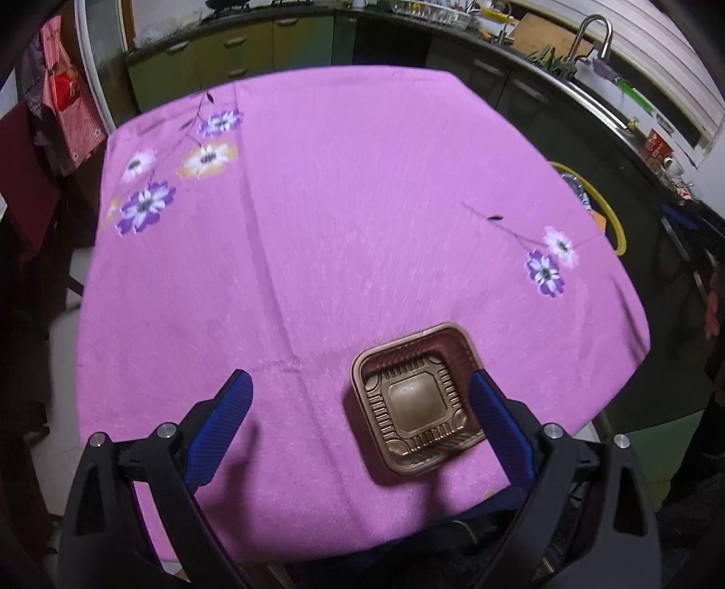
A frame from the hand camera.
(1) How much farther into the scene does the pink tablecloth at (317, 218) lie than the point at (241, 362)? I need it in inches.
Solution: around 2.2 in
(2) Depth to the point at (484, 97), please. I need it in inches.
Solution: around 28.8 in
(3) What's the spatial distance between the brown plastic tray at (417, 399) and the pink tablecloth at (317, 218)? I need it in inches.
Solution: around 5.9 in
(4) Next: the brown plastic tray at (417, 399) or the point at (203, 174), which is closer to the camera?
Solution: the brown plastic tray at (417, 399)
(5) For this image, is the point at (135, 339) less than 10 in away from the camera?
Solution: yep
